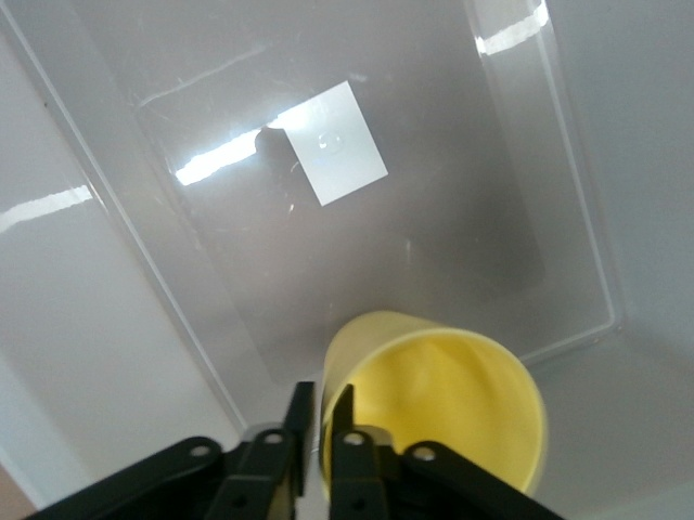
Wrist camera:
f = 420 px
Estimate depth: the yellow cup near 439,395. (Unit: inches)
7.9 inches.
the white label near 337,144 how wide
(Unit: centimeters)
3.5 centimeters.
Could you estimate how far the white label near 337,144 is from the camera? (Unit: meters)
0.194 meters.
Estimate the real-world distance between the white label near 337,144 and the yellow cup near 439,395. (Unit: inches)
5.1 inches.
